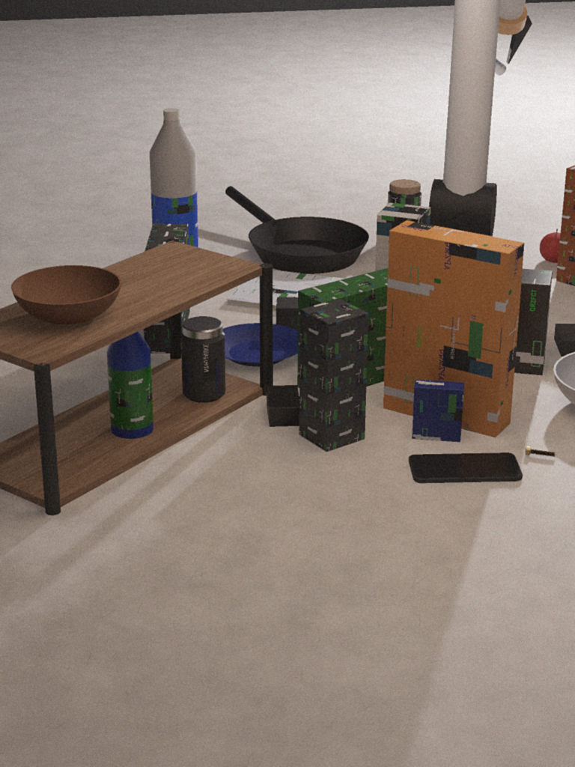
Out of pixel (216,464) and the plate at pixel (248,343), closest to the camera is pixel (216,464).
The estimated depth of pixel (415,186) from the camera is 9.2 feet.
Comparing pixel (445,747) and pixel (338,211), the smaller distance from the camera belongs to pixel (445,747).
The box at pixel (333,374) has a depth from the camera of 6.5 feet.
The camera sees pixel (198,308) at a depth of 8.3 feet.
